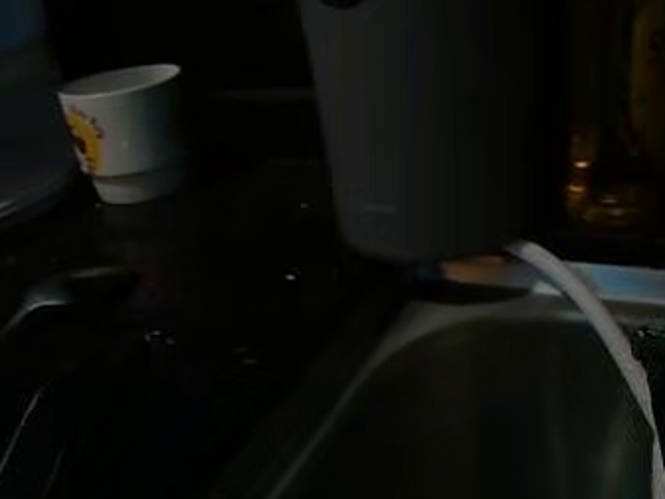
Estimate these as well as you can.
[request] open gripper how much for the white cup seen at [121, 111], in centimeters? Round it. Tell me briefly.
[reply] In reality, the white cup seen at [121, 111] is 7 centimeters wide.
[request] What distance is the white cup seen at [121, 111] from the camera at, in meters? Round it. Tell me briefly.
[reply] From the viewpoint of this photo, the white cup seen at [121, 111] is 0.54 meters away.
